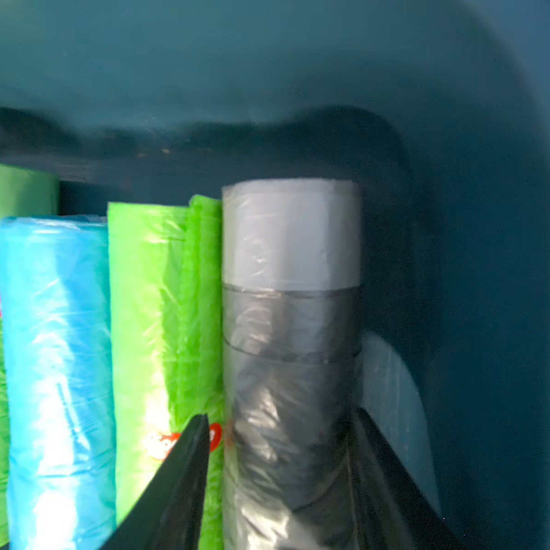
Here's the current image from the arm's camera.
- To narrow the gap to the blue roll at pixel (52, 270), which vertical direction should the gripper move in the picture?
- up
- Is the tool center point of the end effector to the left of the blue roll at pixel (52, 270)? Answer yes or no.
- no
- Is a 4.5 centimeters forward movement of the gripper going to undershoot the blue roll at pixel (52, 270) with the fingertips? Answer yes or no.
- no
